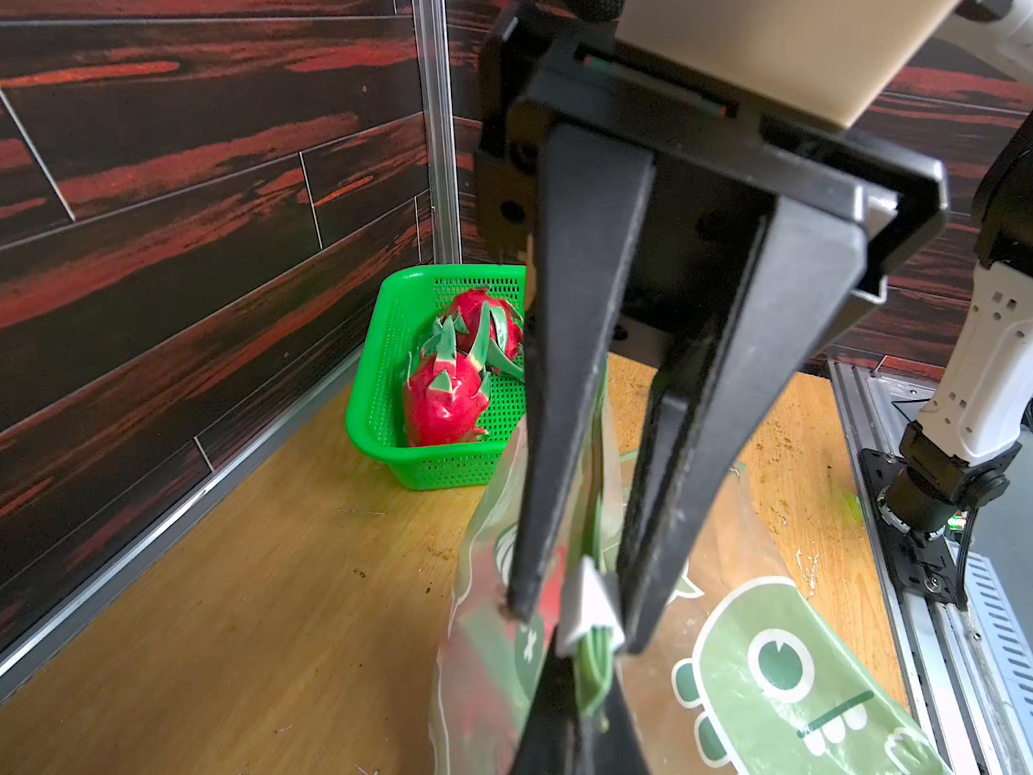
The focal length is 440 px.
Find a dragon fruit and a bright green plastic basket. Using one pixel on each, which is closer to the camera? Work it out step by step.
Dragon fruit: at (447, 384), depth ≈ 47.8 cm
Bright green plastic basket: at (417, 292), depth ≈ 65.6 cm
Compare the depths: 47.8 < 65.6
Answer: dragon fruit
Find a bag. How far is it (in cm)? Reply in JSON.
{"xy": [749, 691], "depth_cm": 30.5}
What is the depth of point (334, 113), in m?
0.525
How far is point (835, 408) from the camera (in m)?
0.675
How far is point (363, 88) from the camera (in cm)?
55.7
